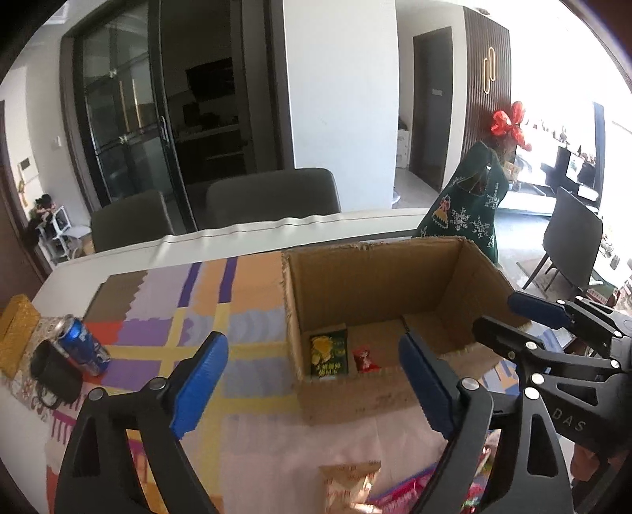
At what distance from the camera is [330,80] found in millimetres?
947

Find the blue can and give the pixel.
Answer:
[81, 346]

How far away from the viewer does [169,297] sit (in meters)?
0.416

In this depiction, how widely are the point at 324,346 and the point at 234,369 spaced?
5.10 inches

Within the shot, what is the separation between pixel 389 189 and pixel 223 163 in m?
2.390

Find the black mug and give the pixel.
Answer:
(53, 372)

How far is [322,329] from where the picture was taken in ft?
1.089

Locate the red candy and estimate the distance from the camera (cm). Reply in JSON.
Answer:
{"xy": [365, 360], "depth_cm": 28.9}

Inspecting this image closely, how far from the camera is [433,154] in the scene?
9.017 ft

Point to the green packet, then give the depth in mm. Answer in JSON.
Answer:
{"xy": [327, 354], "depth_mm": 298}

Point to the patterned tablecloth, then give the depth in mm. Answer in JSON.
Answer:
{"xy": [205, 308], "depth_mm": 394}

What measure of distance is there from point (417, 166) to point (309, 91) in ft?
8.809

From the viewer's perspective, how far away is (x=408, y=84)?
2.479m

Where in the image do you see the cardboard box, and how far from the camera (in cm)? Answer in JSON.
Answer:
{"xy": [379, 285], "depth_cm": 29.4}

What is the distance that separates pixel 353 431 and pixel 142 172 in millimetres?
1728

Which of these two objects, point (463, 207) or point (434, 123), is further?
point (434, 123)

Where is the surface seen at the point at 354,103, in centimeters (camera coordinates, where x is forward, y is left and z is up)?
(104.3, -21.4, 86.0)

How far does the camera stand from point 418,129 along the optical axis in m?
2.776

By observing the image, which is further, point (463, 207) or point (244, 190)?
point (244, 190)

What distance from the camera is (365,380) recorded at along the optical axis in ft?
0.494

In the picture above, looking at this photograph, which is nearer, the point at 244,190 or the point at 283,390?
the point at 283,390

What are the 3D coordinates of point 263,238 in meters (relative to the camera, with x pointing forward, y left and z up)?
(0.560, 0.116, 0.072)

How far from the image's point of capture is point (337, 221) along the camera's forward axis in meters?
0.604
